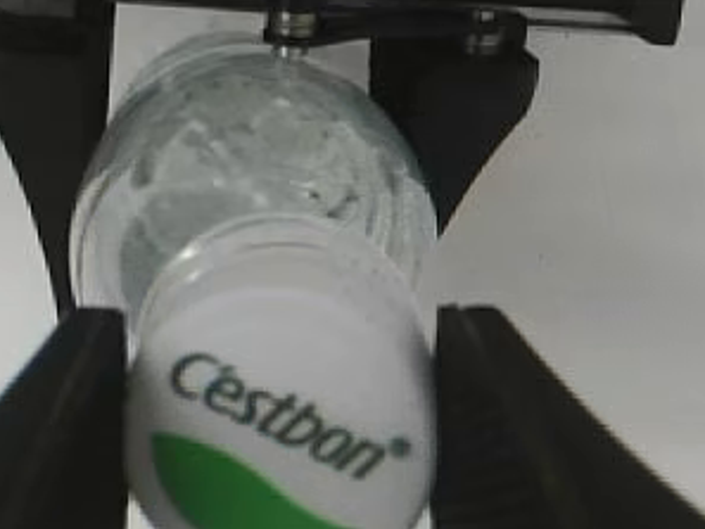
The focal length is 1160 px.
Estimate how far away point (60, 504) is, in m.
0.089
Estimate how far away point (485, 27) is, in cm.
20.5
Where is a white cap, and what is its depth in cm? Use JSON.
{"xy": [281, 423], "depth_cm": 10.5}
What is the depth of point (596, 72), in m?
0.291
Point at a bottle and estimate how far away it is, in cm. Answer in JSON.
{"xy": [276, 368], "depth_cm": 10.5}
